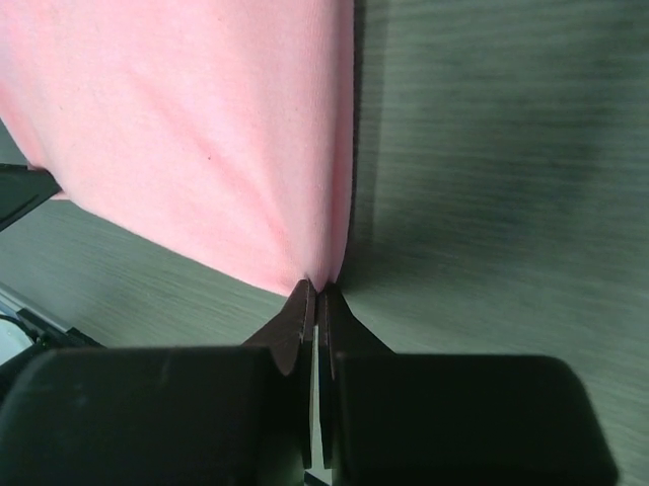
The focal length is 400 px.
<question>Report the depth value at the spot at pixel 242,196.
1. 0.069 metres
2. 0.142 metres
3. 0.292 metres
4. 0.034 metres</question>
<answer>2.</answer>
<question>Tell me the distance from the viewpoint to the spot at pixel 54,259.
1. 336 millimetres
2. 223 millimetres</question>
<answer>1.</answer>
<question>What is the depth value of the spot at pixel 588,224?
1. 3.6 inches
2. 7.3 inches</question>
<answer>1.</answer>
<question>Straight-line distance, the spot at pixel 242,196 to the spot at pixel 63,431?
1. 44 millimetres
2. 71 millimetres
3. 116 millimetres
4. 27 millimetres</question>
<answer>3.</answer>
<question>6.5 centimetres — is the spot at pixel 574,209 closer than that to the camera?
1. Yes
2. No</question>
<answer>2.</answer>
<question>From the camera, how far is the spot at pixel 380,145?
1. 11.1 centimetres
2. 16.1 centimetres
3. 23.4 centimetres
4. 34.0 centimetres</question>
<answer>1.</answer>
